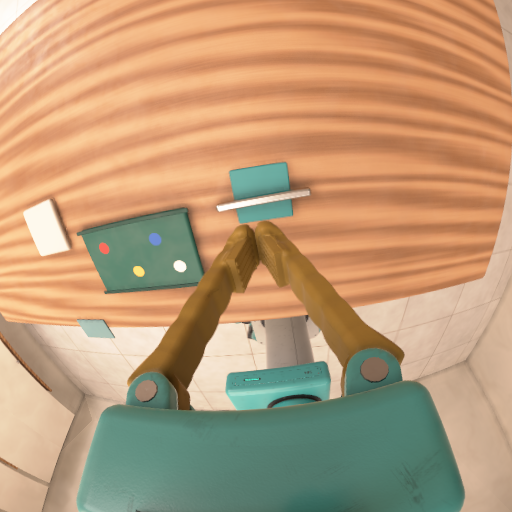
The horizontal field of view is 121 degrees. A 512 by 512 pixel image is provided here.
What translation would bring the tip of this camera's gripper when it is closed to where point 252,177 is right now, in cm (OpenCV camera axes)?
(-0.6, -10.9, 17.9)

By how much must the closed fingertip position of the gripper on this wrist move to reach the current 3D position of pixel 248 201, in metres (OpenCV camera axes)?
(-0.012, -0.072, 0.184)

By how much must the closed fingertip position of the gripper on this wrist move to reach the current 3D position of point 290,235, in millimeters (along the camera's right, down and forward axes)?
(58, -25, 234)

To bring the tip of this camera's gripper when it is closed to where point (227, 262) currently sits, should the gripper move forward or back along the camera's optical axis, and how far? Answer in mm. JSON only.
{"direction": "back", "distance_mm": 38}

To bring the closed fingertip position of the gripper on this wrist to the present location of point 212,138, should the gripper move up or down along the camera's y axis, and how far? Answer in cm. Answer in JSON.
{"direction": "up", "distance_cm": 16.6}

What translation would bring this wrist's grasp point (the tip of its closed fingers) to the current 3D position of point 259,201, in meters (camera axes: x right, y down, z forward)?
(0.004, -0.072, 0.184)

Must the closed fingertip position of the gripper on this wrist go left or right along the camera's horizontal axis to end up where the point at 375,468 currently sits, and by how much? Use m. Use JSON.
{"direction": "right", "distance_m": 0.024}

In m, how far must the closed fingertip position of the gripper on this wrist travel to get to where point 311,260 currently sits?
0.278

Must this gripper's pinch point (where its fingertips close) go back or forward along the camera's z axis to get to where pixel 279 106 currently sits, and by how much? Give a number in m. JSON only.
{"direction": "forward", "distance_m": 0.129}

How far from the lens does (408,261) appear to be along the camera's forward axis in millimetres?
436

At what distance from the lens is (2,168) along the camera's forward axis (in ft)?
1.034

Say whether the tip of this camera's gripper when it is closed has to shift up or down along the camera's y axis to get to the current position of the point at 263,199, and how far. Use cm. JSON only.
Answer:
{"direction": "up", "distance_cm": 7.5}

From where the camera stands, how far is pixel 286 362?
70.2 cm

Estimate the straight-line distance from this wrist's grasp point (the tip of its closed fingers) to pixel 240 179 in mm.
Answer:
211

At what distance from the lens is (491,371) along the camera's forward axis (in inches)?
61.70

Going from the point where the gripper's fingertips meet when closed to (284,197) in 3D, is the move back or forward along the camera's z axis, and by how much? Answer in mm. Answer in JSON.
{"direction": "forward", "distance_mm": 180}

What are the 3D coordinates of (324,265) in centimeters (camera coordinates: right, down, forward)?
(12.8, 1.8, 44.0)

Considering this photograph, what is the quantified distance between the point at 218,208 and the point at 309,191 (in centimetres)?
14.2
